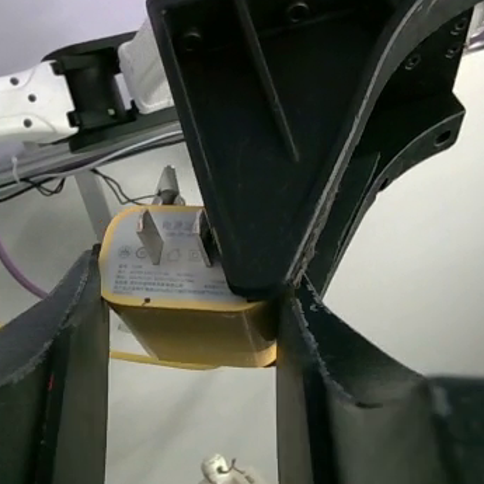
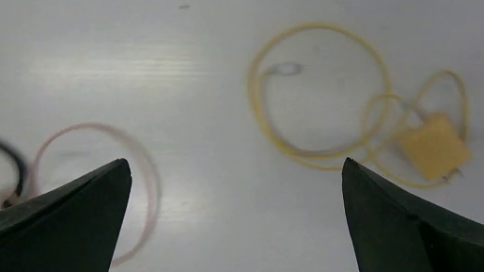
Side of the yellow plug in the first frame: left.
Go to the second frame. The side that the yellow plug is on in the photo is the right.
